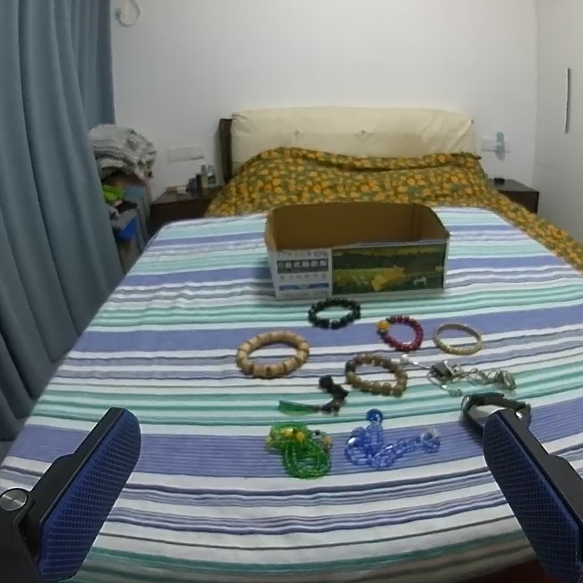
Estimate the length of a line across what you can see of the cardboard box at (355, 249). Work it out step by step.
Physical size ≈ 27.4 cm
Edges: (268, 254), (447, 244)
Size in the image = √((447 − 268)² + (254 − 244)²) = 179 px
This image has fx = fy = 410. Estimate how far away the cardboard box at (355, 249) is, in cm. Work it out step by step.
Distance = focal length × physical size / size in the image = 410 × 27.4 / 179 = 62.8 cm
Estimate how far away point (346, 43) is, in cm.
234.3
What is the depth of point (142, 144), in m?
2.370
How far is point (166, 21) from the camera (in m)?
2.184
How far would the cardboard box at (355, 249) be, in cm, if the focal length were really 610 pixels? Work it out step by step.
Distance = focal length × physical size / size in the image = 610 × 27.4 / 179 = 93.4 cm
